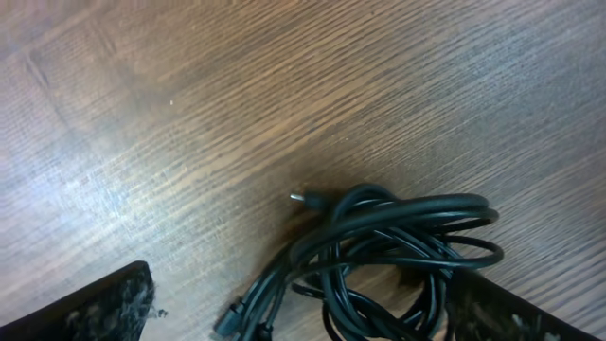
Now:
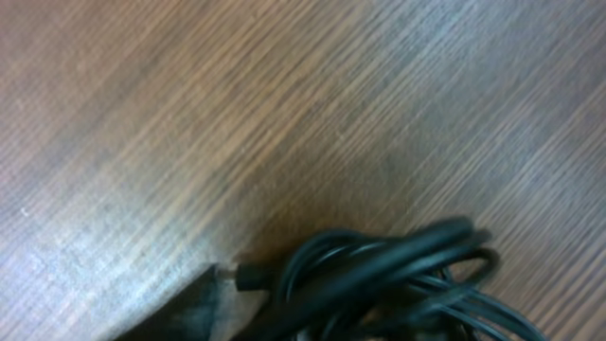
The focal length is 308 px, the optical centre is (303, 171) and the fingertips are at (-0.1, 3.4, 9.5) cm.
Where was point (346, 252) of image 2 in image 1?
[376, 202]
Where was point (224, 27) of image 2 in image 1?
[348, 15]
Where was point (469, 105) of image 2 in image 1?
[505, 127]
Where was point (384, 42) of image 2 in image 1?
[458, 61]
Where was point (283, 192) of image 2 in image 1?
[351, 146]
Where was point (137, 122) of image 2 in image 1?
[267, 63]
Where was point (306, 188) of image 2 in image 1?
[368, 148]
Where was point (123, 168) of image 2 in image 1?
[246, 93]
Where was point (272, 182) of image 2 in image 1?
[345, 136]
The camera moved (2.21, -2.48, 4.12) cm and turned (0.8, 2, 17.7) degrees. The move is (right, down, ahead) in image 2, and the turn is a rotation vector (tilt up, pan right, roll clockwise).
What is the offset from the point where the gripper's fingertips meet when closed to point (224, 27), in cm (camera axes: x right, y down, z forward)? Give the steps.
Match in image 1: (348, 15)
Lens distortion: small
With the camera's turn undone = (348, 15) rotated by (-0.8, -2, -17.7) degrees = (289, 16)
Shift in x = 289 - 224 = 65 px
Pixels from centre = 289 - 303 = -14 px
Depth = (focal length * move right - pixels from centre * move ahead) / shift = (308 * 2.21 - (-14) * 4.12) / 65 = (680.68 - (-57.68)) / 65 = 738.36 / 65 = 11.4 cm
Right of the camera = (x - centre x) * depth / focal length = (224 - 303) * 11.4 / 308 = -2.9 cm
Down from the camera = (y - centre y) * depth / focal length = (27 - 171) * 11.4 / 308 = -5.3 cm
Offset = (right, down, depth) - fingertips = (-2.9, -5.3, 11.4) - (-0.1, 3.4, 9.5) = (-2.8, -8.7, 1.9) cm
Between the fingers? no
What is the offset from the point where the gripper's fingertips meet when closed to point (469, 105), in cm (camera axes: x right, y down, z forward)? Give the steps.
Match in image 1: (505, 127)
Lens distortion: small
With the camera's turn undone = (505, 127) rotated by (-0.8, -2, -17.7) degrees = (468, 76)
Shift in y = 76 - 105 = -29 px
Pixels from centre = 76 - 171 = -95 px
Depth = (focal length * move down - pixels from centre * move ahead) / shift = (308 * (-2.48) - (-95) * 4.12) / (-29) = (-763.84 - (-391.4)) / (-29) = -372.44 / (-29) = 12.8 cm
Right of the camera = (x - centre x) * depth / focal length = (469 - 303) * 12.8 / 308 = 6.9 cm
Down from the camera = (y - centre y) * depth / focal length = (105 - 171) * 12.8 / 308 = -2.7 cm
Offset = (right, down, depth) - fingertips = (6.9, -2.7, 12.8) - (-0.1, 3.4, 9.5) = (7.0, -6.1, 3.3) cm
Between the fingers? no
